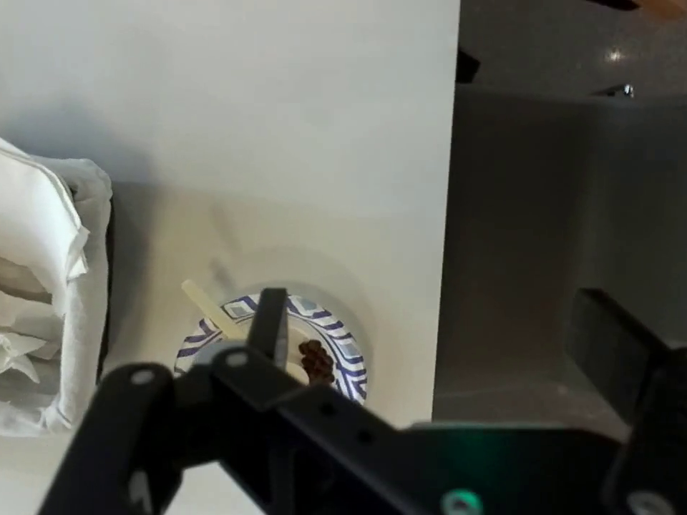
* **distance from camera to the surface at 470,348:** 36.8 in.
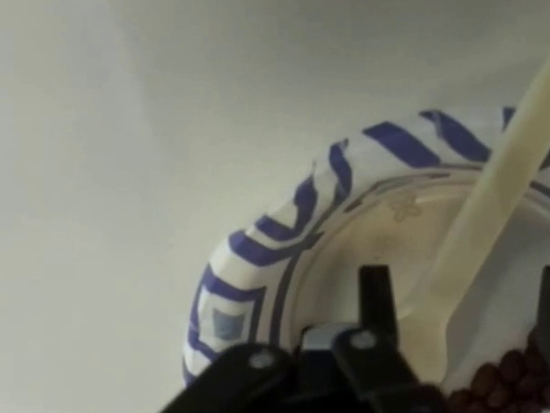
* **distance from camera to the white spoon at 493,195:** 6.1 in.
